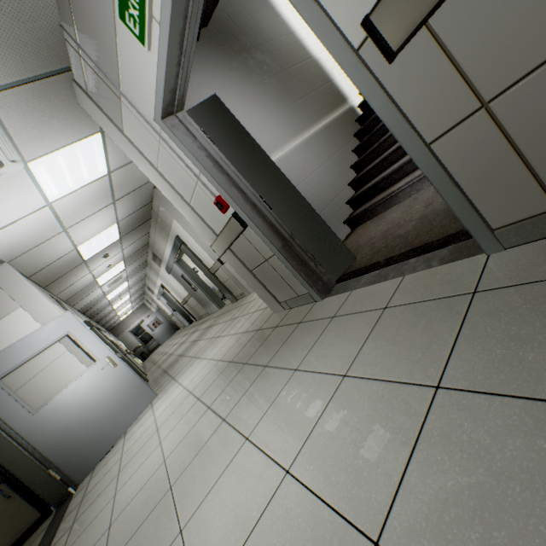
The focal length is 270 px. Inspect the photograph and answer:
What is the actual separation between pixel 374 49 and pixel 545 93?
2.04ft

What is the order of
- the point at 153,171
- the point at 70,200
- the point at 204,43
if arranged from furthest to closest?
the point at 70,200 → the point at 204,43 → the point at 153,171

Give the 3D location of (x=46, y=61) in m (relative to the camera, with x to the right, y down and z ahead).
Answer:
(-2.06, -1.92, 2.48)

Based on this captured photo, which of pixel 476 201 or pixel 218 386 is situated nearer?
pixel 476 201

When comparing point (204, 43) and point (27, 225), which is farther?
point (27, 225)

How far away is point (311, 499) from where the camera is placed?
3.18 feet

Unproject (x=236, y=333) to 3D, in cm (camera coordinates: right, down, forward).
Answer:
(-55, 92, 417)

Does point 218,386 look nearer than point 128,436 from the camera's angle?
Yes

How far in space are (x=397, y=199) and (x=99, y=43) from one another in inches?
128

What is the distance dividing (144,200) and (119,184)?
132 cm

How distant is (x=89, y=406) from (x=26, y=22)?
443 cm

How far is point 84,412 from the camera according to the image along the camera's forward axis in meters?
3.95

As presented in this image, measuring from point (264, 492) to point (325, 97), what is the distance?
526 centimetres

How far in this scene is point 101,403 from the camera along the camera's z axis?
163 inches

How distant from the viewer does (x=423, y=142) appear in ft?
3.93

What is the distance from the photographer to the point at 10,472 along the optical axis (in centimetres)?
355

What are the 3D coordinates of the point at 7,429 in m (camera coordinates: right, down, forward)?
(-3.34, 1.97, 3.44)

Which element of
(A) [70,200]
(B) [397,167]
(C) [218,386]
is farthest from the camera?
(A) [70,200]

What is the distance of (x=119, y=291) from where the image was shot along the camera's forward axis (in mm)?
12008

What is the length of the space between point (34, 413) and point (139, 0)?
4.65m

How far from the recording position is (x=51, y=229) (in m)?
4.60

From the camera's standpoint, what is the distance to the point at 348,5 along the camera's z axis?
1073 millimetres

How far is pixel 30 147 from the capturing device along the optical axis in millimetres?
3061
